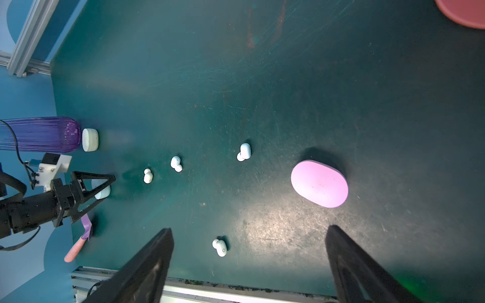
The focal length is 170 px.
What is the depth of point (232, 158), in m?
0.267
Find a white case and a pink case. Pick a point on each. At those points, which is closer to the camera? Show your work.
White case: pixel (90, 139), depth ≈ 45.9 cm
Pink case: pixel (319, 183), depth ≈ 18.2 cm
Comparison: 18.2 < 45.9
Closer: pink case
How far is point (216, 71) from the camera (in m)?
0.279
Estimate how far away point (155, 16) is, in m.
0.351
